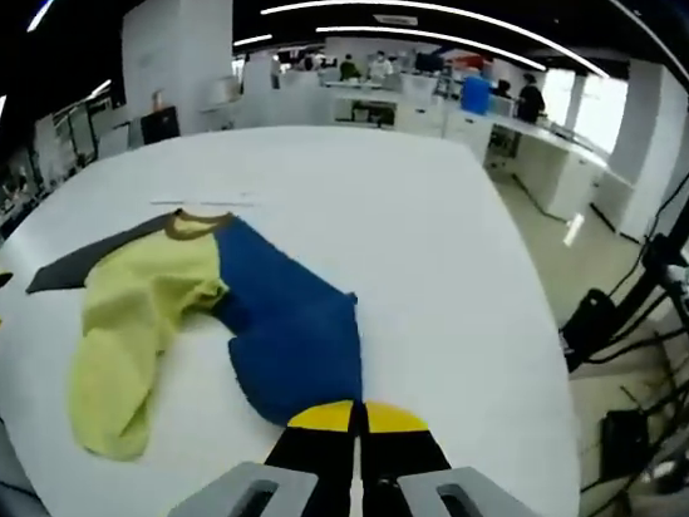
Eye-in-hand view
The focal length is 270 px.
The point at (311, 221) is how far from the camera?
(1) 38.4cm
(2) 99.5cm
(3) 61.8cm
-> 1
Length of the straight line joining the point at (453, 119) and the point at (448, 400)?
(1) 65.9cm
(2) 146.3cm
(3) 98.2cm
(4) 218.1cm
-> 4
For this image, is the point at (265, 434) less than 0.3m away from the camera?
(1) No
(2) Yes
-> 2
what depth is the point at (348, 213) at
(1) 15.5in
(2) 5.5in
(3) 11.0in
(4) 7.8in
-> 1
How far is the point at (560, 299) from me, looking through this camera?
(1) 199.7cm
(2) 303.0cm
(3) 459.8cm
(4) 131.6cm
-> 4
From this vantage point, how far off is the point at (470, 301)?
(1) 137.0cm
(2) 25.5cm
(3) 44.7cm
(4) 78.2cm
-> 2
